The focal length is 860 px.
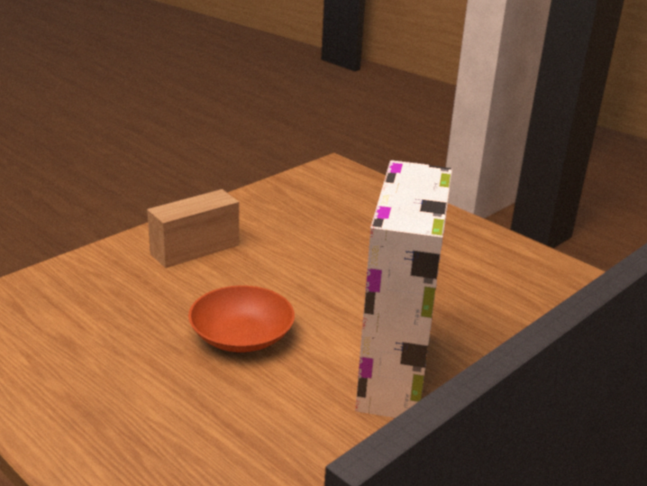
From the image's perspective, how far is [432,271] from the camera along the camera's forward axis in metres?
0.823

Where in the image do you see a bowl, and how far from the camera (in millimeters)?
(241, 317), 1060 millimeters

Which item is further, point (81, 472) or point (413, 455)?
point (81, 472)

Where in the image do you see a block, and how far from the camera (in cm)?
(193, 228), 115.8 cm

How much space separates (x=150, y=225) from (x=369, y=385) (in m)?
0.420

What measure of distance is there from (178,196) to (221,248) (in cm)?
159.5

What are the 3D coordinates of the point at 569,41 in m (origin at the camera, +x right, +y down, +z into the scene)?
(0.644, -0.525, 2.262)

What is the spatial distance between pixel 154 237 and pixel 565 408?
70.1 cm

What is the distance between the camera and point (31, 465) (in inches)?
32.77

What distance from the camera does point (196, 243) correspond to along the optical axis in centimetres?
117.3

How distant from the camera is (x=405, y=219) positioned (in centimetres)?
82.9

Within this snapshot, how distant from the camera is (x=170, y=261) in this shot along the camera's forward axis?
1.158 meters

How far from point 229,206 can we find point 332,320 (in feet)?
0.755

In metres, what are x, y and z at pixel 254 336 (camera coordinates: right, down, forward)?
(-0.082, 0.112, 1.027)

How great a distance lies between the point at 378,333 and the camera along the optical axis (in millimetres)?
869

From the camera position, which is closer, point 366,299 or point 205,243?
point 366,299

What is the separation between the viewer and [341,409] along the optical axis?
926 mm

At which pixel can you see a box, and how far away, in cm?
[401, 287], 83.8 cm

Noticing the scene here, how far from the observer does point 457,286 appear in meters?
1.155

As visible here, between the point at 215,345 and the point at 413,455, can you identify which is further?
the point at 215,345
